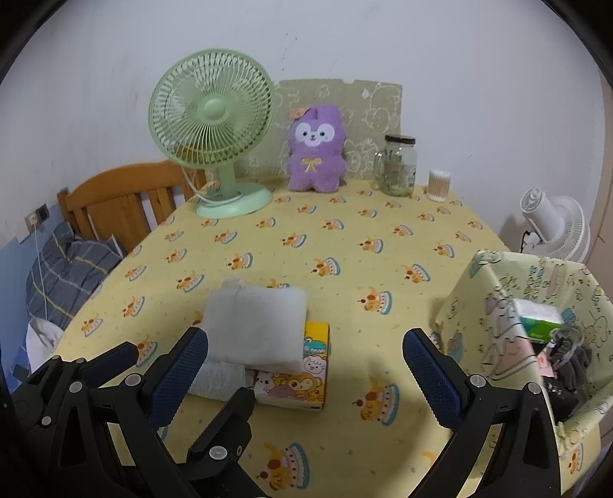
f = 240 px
Input: Order the point at (x=401, y=275) and the patterned fabric basket at pixel (x=478, y=306) by distance to the camera: which is closest?
Output: the patterned fabric basket at pixel (x=478, y=306)
Input: Tell me which of the wooden chair at pixel (x=114, y=202) and the towel at pixel (x=256, y=326) sits nearer to the lens.
Output: the towel
Input: Which is farther from the spot the photo was taken from, the cartoon tissue pack at pixel (x=302, y=379) or the purple plush at pixel (x=315, y=149)?
Output: the purple plush
Input: Which has the lower depth value, the green desk fan at pixel (x=215, y=130) or the small cotton-swab pot at pixel (x=439, y=186)?
Output: the green desk fan
Input: Where along the depth axis is the point at (x=435, y=118), counting from the camera?
Output: 464mm
Input: The point at (x=336, y=291) or the point at (x=317, y=264): which one is nearer the camera?
Output: the point at (x=336, y=291)
